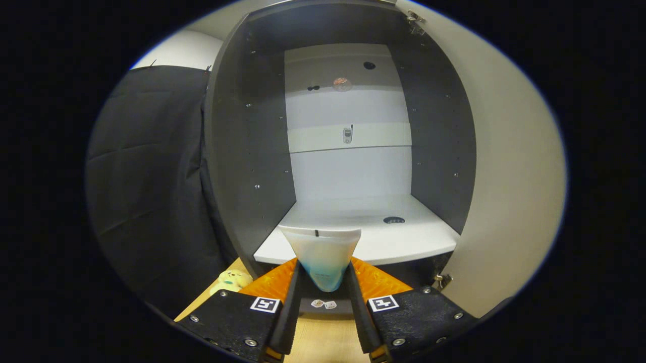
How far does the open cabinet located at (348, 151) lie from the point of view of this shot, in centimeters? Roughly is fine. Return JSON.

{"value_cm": 43}

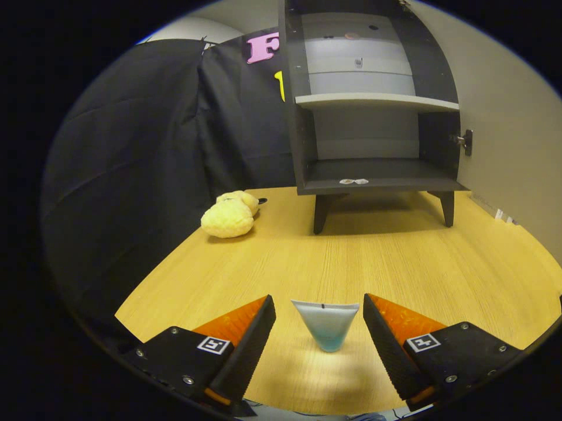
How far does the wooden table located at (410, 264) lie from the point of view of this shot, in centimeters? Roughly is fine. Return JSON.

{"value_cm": 26}

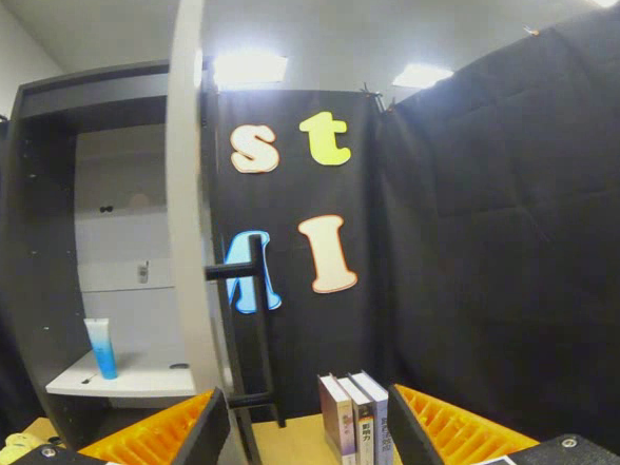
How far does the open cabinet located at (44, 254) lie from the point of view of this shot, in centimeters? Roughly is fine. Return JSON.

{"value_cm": 55}

